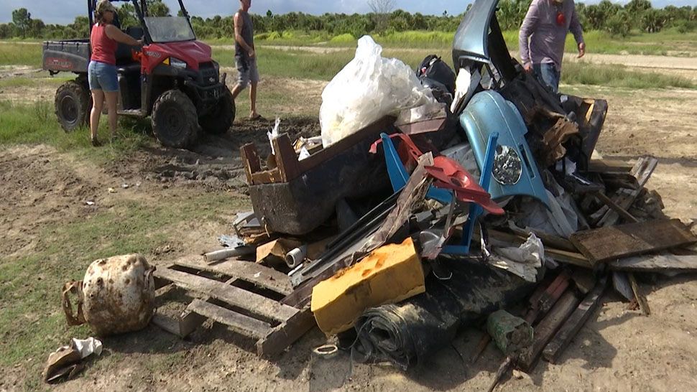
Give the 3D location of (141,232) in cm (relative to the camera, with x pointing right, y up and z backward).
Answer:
(-177, -32, -473)

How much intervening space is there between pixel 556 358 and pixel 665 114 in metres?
7.45

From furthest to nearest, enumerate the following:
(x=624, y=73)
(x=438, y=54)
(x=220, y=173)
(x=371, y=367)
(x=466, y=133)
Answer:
(x=438, y=54), (x=624, y=73), (x=220, y=173), (x=466, y=133), (x=371, y=367)

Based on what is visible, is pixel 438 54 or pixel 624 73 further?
pixel 438 54

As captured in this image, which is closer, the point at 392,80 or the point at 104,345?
the point at 104,345

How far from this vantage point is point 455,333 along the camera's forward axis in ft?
9.45

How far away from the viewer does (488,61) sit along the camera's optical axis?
405cm

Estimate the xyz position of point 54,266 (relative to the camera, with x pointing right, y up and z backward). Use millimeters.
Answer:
(-2210, -533, -4148)

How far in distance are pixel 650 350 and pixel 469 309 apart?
953 millimetres

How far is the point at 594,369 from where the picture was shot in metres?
2.77

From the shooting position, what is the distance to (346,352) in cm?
296

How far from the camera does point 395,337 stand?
2.66m

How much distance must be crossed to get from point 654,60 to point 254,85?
16161 millimetres

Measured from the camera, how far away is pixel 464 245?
299 centimetres

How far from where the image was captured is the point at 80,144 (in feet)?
24.2

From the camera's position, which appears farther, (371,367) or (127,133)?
(127,133)

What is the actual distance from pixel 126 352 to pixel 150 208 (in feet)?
7.91

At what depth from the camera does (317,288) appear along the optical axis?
9.88 feet

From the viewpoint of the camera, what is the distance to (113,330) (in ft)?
10.5

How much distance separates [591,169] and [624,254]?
1.14 m

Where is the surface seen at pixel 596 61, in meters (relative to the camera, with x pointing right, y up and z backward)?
(8.29, 4.50, -18.41)

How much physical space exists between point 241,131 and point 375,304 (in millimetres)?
6232

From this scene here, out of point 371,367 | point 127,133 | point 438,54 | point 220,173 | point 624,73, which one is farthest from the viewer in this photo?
point 438,54
